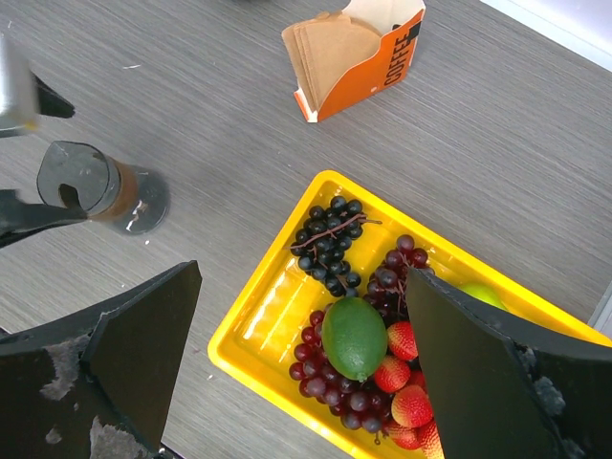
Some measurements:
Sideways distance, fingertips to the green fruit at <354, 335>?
4.7 centimeters to the right.
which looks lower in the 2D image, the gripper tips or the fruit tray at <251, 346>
The fruit tray at <251, 346>.
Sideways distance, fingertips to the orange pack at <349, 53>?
5.0 centimeters to the right.
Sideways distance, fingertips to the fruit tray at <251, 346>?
6.5 centimeters to the left.
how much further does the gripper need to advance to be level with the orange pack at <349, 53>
About 35.3 centimeters.
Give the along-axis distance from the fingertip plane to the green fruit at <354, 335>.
About 6.8 centimeters.
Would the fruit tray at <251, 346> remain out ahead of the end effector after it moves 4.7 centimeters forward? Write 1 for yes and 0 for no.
1
